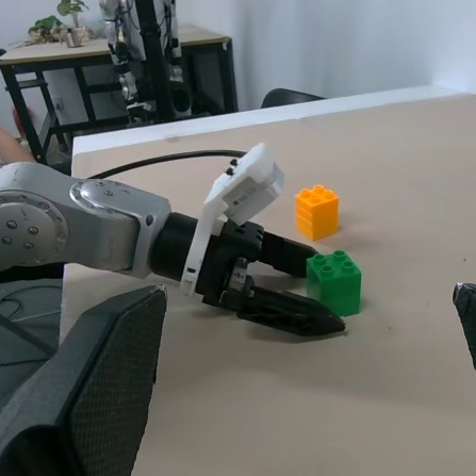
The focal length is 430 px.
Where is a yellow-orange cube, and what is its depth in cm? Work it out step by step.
Position in the image: (316, 204)
Edges: (317, 185), (317, 239)
Span in the image = 239 - 185 = 54 px
True span ≈ 4.8 cm
Distance from the camera = focal length · true span / span in the image = 430 · 4.8 / 54 = 38.2 cm
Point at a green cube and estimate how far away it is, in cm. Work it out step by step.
Position in the image: (333, 276)
Edges: (333, 252), (333, 312)
Span in the image = 312 - 252 = 60 px
True span ≈ 4.1 cm
Distance from the camera = focal length · true span / span in the image = 430 · 4.1 / 60 = 29.4 cm
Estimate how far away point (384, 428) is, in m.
0.225
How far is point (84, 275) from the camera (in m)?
0.367
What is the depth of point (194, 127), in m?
0.745
